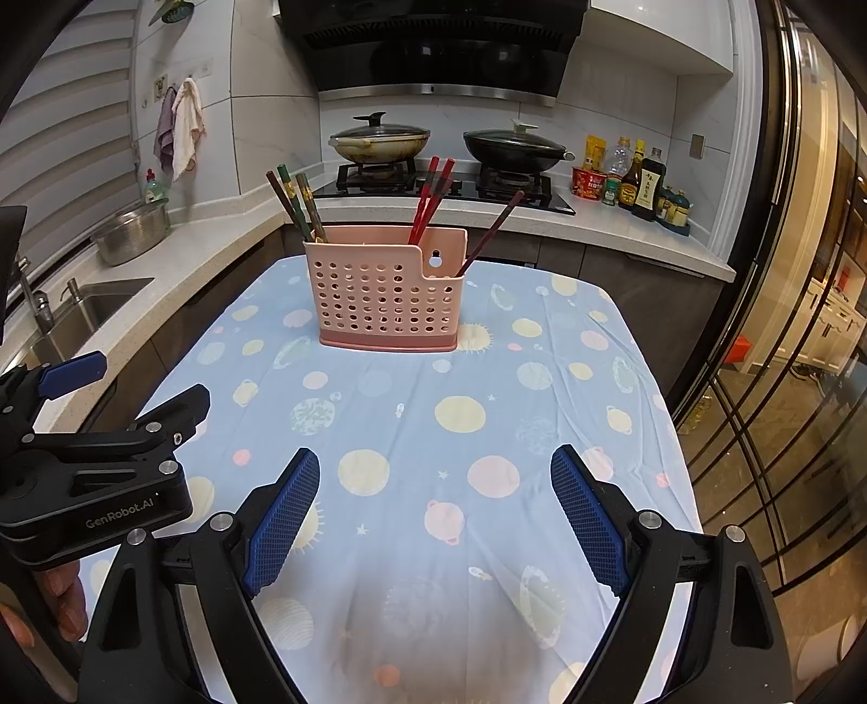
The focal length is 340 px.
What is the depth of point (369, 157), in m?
0.86
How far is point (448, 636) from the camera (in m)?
0.19
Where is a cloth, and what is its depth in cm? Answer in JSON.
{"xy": [438, 575], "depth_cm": 23.1}
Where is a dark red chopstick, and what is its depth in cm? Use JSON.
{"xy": [519, 196], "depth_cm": 31.8}
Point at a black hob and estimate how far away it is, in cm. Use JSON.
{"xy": [395, 179], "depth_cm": 94.5}
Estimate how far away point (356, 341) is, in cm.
43.0
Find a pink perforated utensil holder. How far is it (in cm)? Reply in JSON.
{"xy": [380, 294], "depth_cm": 38.0}
